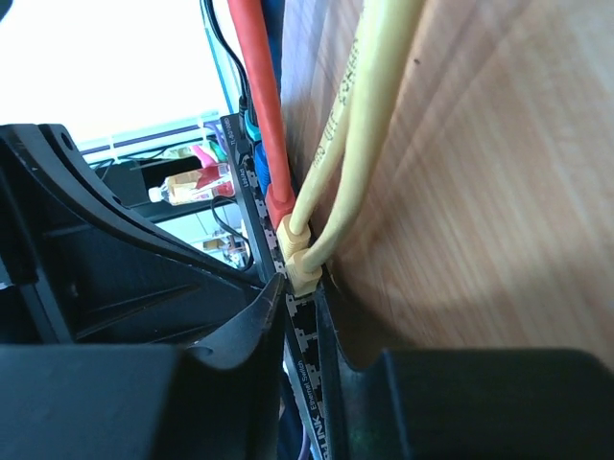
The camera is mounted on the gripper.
Give the depth of point (64, 249) relative to the camera. Round it.
approximately 13 centimeters

Point (345, 325) — depth? Round it.
approximately 9 centimeters

Kindly provide the distance between point (261, 233) and point (345, 325). Round it.
approximately 8 centimeters

Between point (41, 90) and point (291, 102), how far is it? Round it.
approximately 45 centimeters

If I'm looking through this camera, how far away is point (261, 233)? Round it.
approximately 16 centimeters

